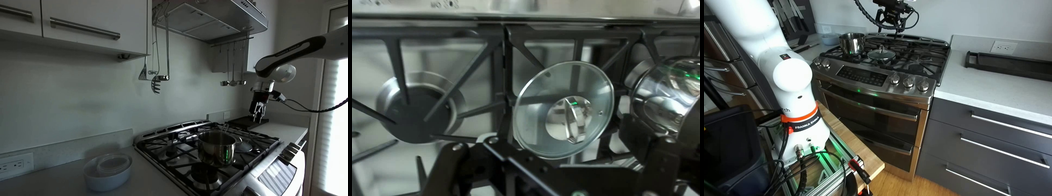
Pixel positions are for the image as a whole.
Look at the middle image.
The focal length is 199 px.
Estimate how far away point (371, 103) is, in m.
0.312
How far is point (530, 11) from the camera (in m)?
0.268
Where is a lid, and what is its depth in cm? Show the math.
Pixel: (553, 120)
Edge pixels: (520, 144), (605, 74)
Apparent span = sqrt((605 - 520)^2 + (144 - 74)^2) = 110 px
Real span: about 17.5 cm
Depth = focal length * real span / apparent span = 199 * 17.5 / 110 = 31.7 cm
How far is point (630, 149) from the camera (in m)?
0.145
